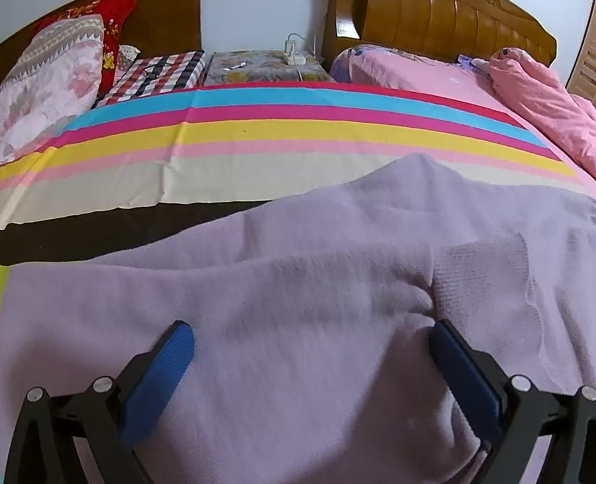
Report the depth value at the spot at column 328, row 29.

112.6 centimetres

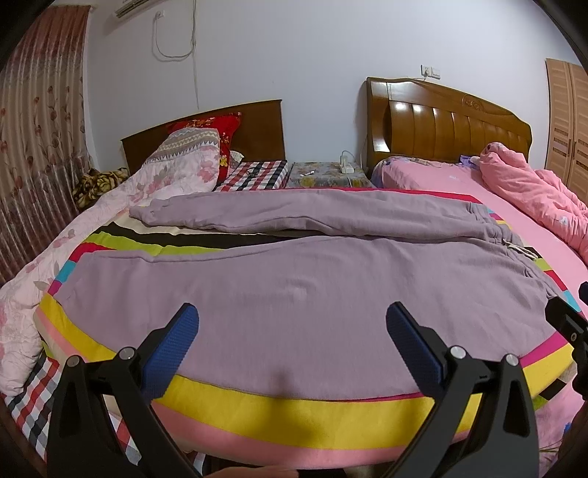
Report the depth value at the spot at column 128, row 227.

42.7 centimetres

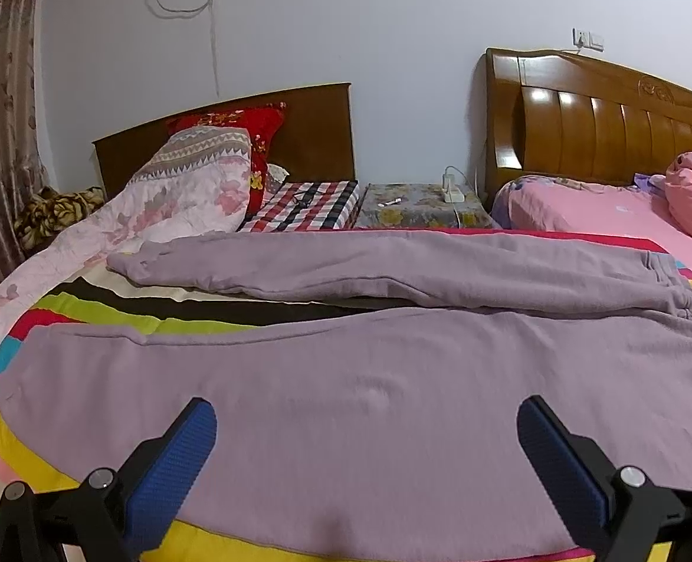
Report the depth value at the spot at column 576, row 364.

24.1 centimetres

